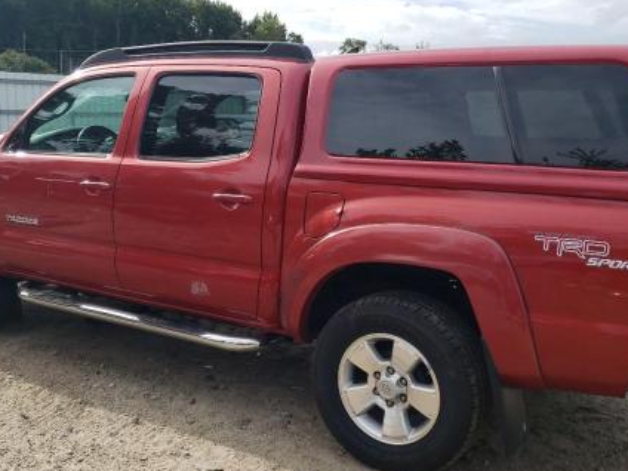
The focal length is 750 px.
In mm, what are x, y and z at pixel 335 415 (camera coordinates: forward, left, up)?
(3473, -101, -845)

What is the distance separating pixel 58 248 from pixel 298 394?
5.57 ft

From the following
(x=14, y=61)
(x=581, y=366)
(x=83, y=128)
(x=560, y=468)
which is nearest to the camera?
(x=581, y=366)

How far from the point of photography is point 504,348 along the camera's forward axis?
300 cm

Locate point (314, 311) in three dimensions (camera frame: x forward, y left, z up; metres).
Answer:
(3.72, 0.00, -0.38)

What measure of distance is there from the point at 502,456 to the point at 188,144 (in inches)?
89.1

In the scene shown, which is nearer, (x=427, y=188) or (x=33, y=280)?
(x=427, y=188)

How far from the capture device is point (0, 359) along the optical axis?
4.73 meters

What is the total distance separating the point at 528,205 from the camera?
9.66ft

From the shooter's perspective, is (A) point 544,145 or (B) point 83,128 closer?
(A) point 544,145

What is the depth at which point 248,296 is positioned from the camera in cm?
377

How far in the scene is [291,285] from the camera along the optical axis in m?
3.58

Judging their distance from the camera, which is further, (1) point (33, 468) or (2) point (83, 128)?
(2) point (83, 128)

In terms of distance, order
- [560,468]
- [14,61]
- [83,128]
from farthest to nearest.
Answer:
[14,61], [83,128], [560,468]

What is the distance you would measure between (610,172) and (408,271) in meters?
0.96

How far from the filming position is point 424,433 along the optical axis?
3.24m

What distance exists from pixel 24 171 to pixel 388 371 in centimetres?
268

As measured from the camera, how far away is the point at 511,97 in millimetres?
3102

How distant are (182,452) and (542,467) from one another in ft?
5.67

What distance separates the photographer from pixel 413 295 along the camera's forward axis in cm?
331

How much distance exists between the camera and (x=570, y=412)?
4107mm

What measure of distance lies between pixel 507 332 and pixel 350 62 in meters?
1.49

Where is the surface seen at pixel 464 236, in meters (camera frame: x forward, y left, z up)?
(3.04, -0.61, 0.00)
